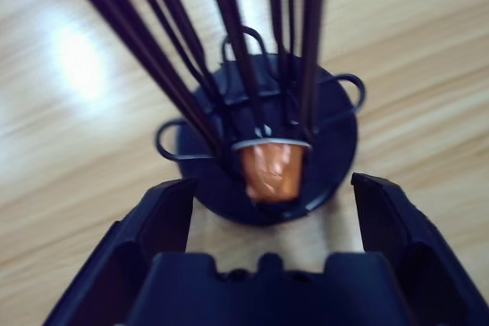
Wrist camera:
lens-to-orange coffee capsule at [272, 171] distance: 11cm
